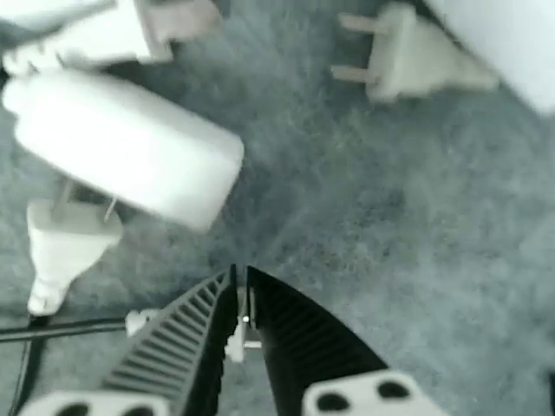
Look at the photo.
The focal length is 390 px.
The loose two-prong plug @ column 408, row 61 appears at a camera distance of 10.3 centimetres.
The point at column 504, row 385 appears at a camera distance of 16.0 centimetres.
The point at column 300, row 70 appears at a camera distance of 11.3 centimetres.
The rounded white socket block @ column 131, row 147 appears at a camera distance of 9.3 centimetres.
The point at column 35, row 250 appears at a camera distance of 11.2 centimetres.
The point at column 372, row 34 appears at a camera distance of 11.2 centimetres.
